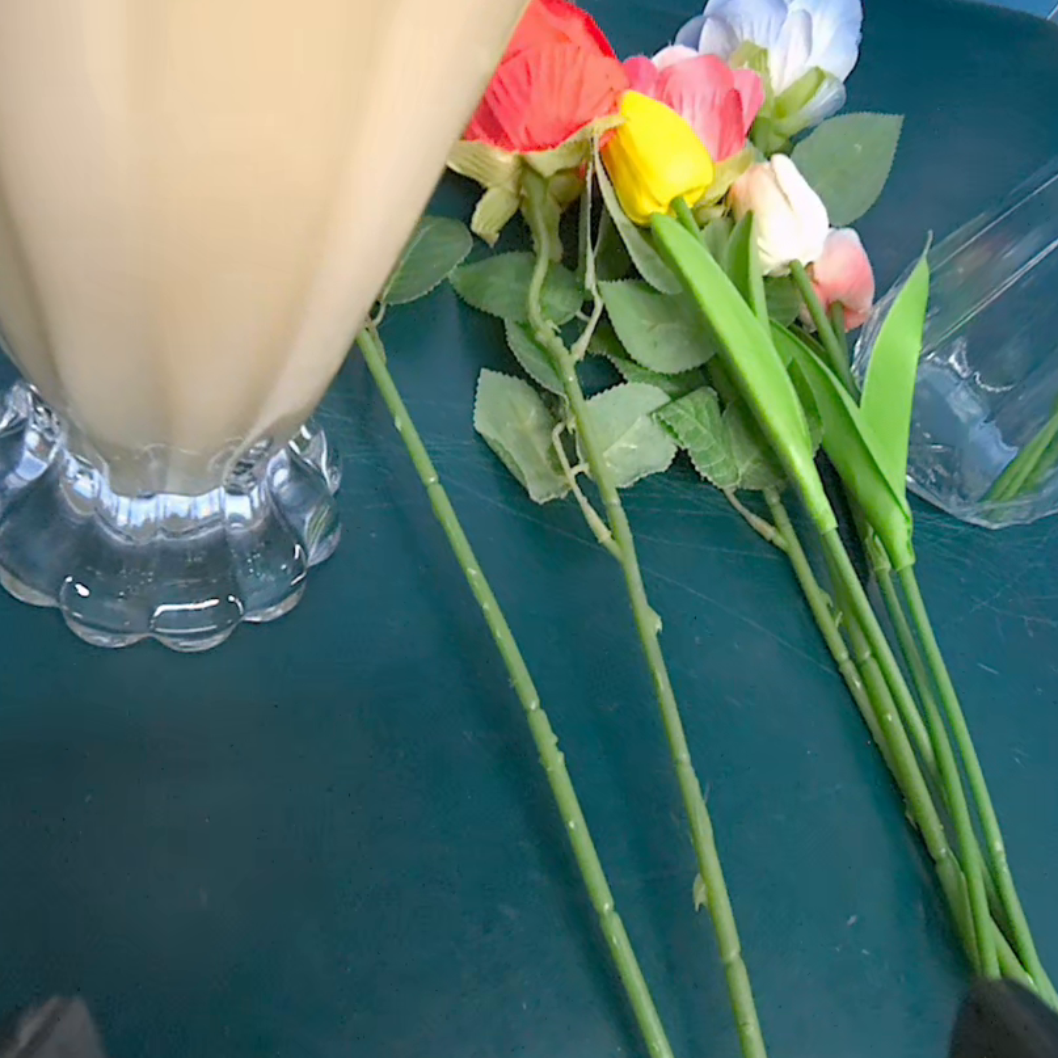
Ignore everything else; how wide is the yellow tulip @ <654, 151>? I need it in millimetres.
Roughly 34 millimetres
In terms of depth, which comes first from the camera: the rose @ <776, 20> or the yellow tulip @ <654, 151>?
The yellow tulip
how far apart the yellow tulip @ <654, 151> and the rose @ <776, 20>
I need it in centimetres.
Roughly 12.6 centimetres
